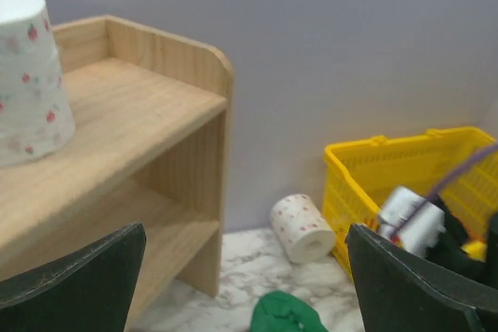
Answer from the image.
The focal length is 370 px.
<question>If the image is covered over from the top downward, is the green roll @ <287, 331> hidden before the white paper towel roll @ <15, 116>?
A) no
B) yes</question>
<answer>A)</answer>
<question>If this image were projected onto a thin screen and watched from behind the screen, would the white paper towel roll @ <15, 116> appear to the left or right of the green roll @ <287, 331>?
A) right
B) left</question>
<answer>A)</answer>
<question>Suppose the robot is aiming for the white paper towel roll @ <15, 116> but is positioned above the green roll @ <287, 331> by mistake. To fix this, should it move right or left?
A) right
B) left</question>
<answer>B)</answer>
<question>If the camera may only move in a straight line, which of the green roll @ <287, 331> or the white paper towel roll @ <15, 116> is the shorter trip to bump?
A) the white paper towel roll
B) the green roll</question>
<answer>A)</answer>
